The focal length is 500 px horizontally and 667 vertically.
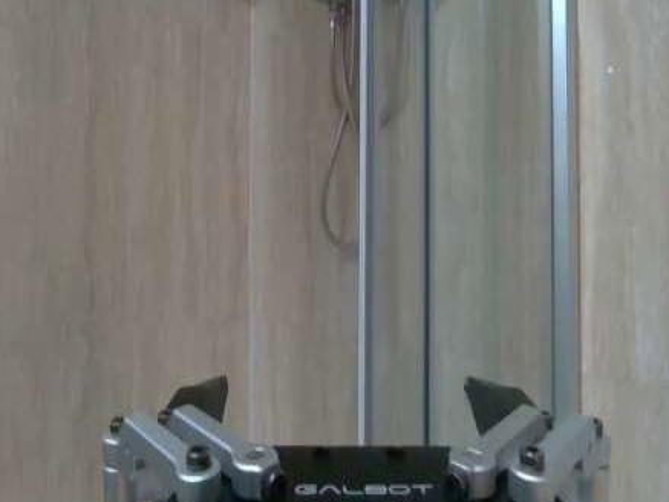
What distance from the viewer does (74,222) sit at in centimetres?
108.6

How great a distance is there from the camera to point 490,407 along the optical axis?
0.605 ft

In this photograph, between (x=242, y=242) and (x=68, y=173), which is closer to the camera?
(x=68, y=173)

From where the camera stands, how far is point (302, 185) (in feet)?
4.10

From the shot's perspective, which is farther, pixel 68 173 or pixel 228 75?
pixel 228 75

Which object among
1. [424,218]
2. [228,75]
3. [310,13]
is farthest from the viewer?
[228,75]

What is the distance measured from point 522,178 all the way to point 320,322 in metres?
0.53

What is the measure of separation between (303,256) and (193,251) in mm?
297

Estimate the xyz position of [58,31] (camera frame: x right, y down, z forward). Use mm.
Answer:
(-603, -360, 1055)

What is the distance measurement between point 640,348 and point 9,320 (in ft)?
3.75

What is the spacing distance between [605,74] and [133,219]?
100.3 centimetres

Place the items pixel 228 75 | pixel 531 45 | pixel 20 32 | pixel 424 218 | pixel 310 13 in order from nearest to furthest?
pixel 424 218, pixel 531 45, pixel 20 32, pixel 310 13, pixel 228 75

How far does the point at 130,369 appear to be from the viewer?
3.866ft

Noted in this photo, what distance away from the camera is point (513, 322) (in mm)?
865

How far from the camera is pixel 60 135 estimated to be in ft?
3.48

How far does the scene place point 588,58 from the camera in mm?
801

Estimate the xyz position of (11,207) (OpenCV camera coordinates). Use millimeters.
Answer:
(-663, -67, 996)

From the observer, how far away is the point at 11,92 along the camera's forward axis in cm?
99.2

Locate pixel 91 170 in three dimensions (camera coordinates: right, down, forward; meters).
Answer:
(-0.555, -0.138, 1.111)

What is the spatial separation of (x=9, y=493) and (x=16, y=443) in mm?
75

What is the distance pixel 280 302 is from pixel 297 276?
0.258ft

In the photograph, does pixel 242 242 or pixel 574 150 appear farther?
pixel 242 242

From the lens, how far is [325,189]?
3.889ft
